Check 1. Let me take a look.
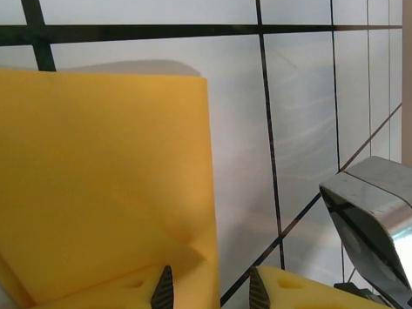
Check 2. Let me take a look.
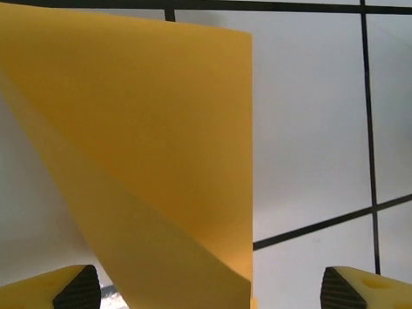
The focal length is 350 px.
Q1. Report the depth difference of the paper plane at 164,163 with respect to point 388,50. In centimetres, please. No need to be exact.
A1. Approximately -5 cm.

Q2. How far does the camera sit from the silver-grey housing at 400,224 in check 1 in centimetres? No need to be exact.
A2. 9 cm or so.

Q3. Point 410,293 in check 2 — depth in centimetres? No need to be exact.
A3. I'd estimate 7 cm.

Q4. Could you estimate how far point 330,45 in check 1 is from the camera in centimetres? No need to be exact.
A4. 22 cm from the camera.

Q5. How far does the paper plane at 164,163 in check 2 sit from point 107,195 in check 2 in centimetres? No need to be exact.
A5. The distance is about 2 cm.

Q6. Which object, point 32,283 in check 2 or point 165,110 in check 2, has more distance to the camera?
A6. I'd go with point 165,110 in check 2.

